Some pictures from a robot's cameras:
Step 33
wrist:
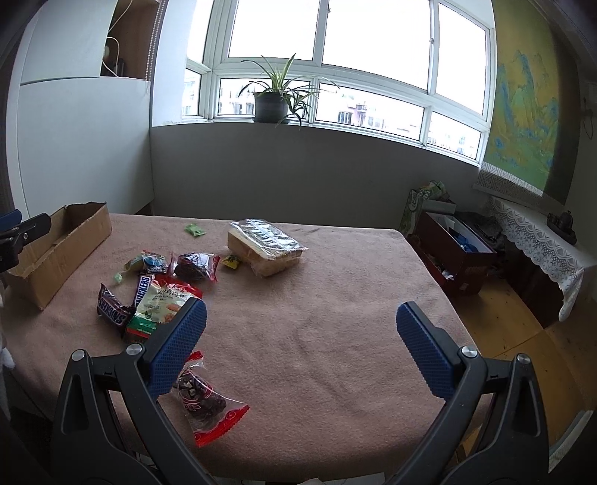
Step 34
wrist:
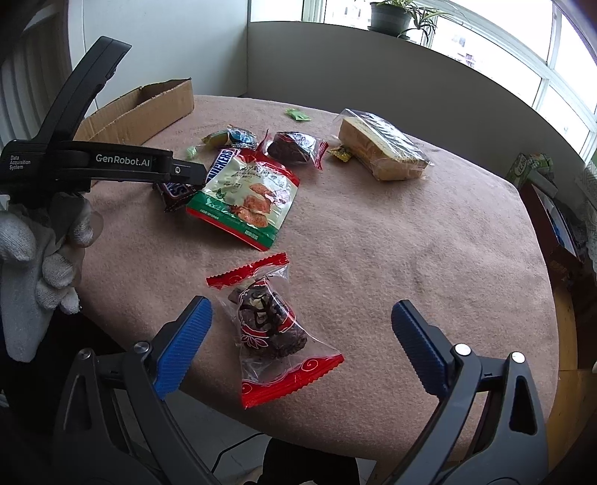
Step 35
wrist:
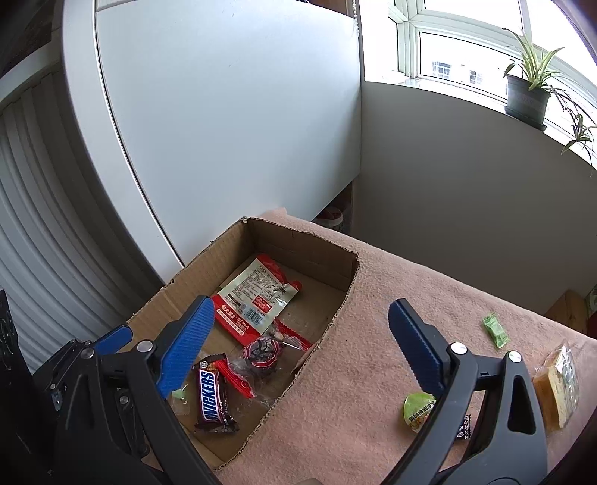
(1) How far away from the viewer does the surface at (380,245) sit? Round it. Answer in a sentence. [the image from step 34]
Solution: From the look of it, the surface at (380,245) is 18cm from the camera.
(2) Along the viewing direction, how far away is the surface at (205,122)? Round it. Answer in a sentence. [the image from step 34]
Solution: The range from the camera to the surface at (205,122) is 31cm.
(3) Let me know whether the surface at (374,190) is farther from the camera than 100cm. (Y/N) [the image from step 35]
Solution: N
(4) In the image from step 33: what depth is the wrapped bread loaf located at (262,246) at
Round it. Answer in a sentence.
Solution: Relative to the camera, the wrapped bread loaf located at (262,246) sits at a depth of 32cm.
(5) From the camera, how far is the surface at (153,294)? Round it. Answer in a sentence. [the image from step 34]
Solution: The camera is separated from the surface at (153,294) by 14cm.
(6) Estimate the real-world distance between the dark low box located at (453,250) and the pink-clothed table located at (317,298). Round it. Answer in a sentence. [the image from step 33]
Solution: In the real scene, the dark low box located at (453,250) and the pink-clothed table located at (317,298) are separated by 58cm, point to point.
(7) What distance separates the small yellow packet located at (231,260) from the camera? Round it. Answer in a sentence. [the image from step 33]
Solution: Relative to the camera, the small yellow packet located at (231,260) sits at a depth of 34cm.
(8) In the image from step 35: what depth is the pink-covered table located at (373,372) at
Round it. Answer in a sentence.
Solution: The scene depth at the pink-covered table located at (373,372) is 20cm.
